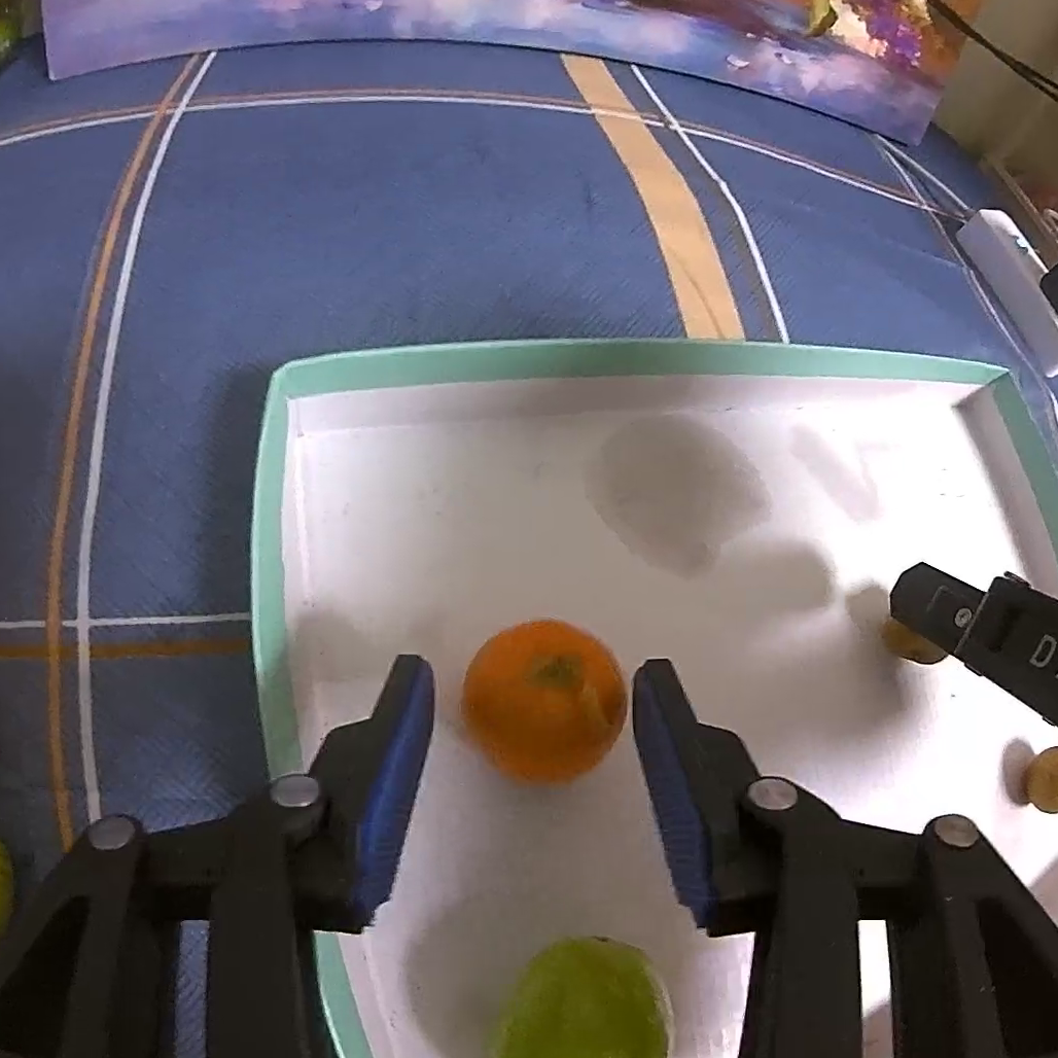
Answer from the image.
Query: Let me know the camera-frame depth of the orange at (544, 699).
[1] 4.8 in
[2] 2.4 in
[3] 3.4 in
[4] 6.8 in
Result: 1
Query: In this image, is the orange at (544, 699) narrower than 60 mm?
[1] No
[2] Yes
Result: 2
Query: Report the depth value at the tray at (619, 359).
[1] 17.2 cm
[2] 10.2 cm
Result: 1
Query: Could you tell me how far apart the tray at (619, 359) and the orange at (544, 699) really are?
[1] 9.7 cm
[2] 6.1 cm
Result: 1
